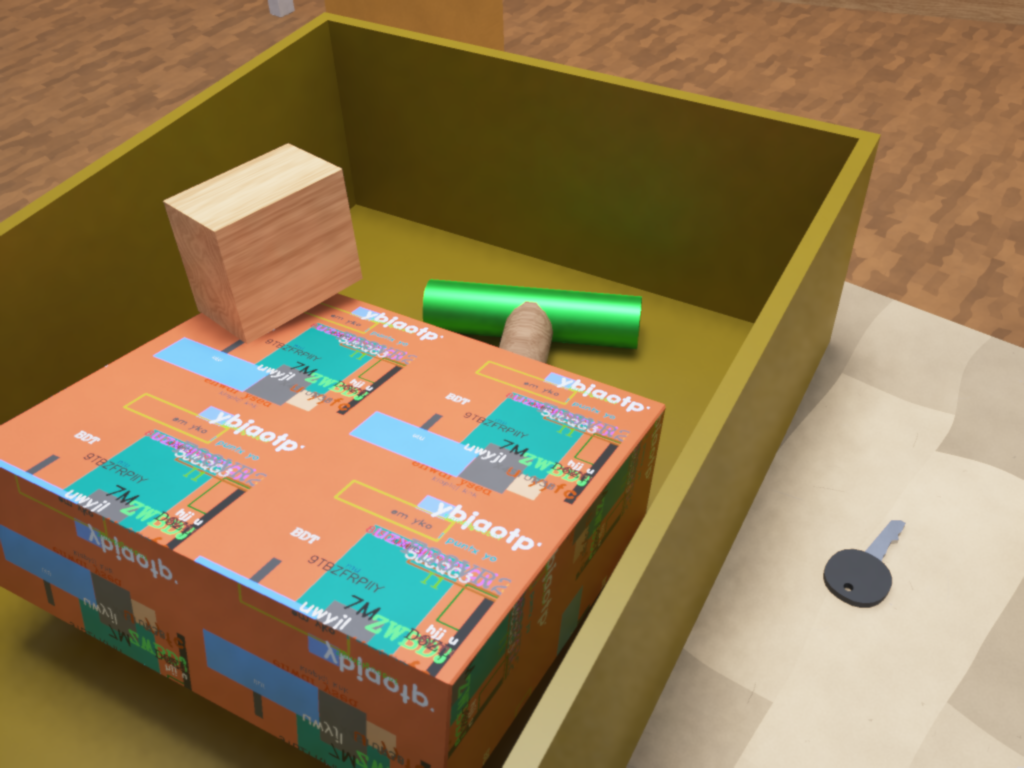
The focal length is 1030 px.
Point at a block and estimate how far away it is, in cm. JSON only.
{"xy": [266, 240], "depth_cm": 40.8}
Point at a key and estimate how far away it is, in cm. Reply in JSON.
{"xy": [863, 570], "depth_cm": 42.3}
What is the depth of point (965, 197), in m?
2.022
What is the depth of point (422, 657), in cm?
29.0
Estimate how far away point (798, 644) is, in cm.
40.3
